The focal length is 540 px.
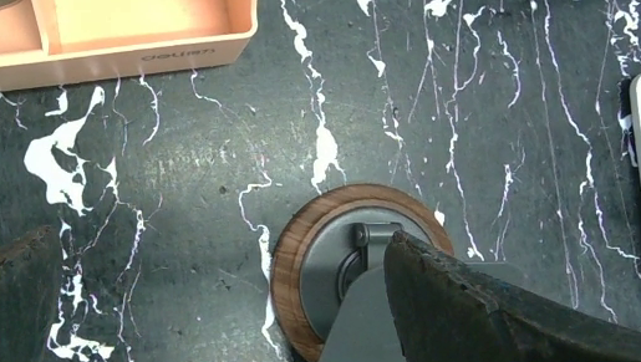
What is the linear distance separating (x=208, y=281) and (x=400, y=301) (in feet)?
0.419

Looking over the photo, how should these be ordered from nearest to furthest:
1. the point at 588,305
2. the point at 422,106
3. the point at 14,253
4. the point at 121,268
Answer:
1. the point at 14,253
2. the point at 121,268
3. the point at 422,106
4. the point at 588,305

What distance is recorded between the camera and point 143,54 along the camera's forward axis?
209 mm

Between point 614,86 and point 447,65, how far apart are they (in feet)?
0.330

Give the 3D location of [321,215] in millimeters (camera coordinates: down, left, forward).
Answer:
(16, 0, 257)

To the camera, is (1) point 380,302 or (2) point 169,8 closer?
(1) point 380,302

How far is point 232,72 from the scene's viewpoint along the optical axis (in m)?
0.254

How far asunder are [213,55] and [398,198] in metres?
0.113

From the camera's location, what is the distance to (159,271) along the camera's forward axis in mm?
239

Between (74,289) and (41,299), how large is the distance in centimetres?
11.3

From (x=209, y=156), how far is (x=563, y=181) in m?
0.190

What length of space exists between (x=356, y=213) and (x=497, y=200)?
8.2 cm

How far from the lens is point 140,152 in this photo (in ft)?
0.783

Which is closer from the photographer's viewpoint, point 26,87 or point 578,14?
point 26,87

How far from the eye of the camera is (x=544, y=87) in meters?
0.310

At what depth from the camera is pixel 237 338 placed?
250mm

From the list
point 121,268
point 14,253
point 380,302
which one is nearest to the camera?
point 14,253

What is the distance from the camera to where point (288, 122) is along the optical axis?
0.262 metres

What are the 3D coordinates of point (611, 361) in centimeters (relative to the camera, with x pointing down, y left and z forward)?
(2.1, -3.3, 6.9)

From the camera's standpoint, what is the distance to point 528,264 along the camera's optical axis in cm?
30.1

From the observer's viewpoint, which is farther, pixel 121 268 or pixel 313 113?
pixel 313 113

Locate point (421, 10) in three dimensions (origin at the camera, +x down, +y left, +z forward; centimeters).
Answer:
(-8.8, -5.1, 28.8)

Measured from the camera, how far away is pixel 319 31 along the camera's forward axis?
0.885ft
